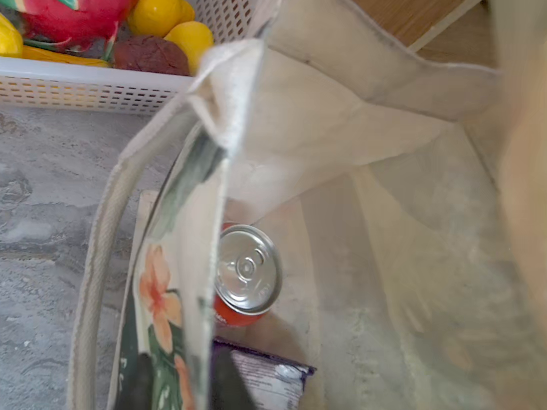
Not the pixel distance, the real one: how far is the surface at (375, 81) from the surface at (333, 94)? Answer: 1.6 cm
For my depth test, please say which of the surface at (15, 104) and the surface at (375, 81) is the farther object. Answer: The surface at (15, 104)
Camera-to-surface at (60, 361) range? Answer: 23.9 cm
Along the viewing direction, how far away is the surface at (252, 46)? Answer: 7.7 cm
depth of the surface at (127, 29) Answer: 32.3 cm
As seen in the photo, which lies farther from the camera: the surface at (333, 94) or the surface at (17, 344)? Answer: The surface at (17, 344)
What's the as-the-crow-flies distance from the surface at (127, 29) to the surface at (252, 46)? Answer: 32.2 cm
